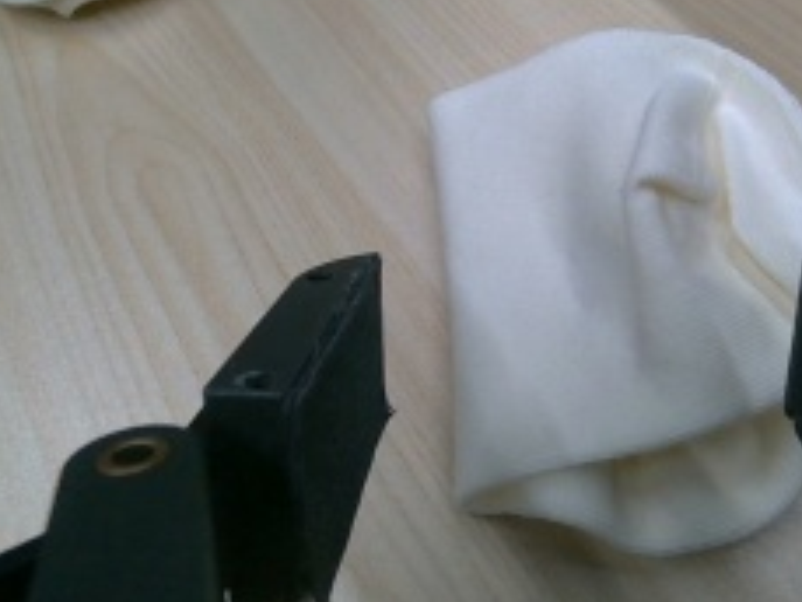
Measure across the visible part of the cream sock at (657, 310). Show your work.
True size ≈ 9.8 cm
Endpoints: (639, 31), (674, 555)
Apparent size = √((674 − 639)² + (555 − 31)²) = 525 px
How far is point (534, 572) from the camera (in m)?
0.13
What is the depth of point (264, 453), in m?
0.07
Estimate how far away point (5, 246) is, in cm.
16.3
